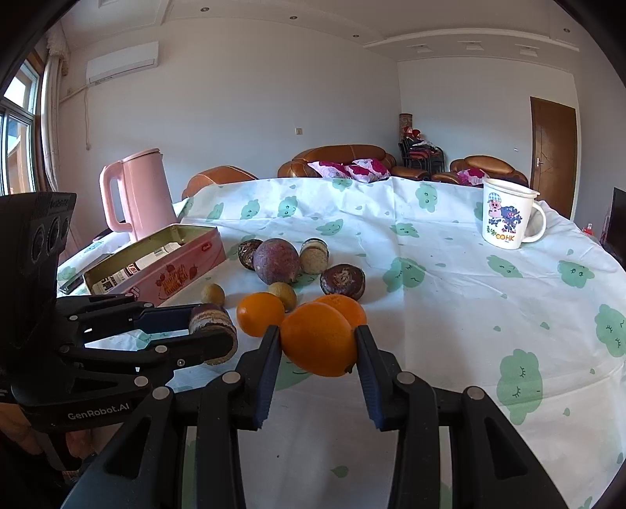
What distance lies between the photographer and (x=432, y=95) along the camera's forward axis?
3.18 metres

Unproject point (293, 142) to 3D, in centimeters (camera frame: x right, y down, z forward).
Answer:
(-28.6, -162.9, 276.9)

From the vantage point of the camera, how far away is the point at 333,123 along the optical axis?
3.03 metres

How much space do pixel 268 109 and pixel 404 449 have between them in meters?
3.14

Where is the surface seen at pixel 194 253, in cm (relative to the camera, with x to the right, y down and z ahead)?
(-15.5, -2.0, 27.9)

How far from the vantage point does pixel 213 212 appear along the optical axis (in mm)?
536

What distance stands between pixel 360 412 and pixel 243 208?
49.4cm

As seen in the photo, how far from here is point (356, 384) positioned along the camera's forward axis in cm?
14.4

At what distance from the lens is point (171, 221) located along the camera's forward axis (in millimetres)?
510

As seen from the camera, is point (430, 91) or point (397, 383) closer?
point (397, 383)

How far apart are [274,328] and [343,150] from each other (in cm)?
335.9

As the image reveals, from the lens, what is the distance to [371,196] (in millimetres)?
440

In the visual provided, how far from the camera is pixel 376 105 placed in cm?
338.7

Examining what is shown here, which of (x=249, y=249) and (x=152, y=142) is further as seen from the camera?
(x=152, y=142)

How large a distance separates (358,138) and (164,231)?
12.337ft

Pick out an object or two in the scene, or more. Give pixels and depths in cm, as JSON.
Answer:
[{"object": "big purple passion fruit", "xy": [277, 260], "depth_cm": 23.1}, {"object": "white cartoon mug", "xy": [509, 213], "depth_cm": 26.2}, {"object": "open pink tin", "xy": [184, 255], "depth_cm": 26.7}, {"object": "pink kettle", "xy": [137, 194], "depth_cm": 41.9}]

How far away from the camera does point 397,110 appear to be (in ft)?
12.31
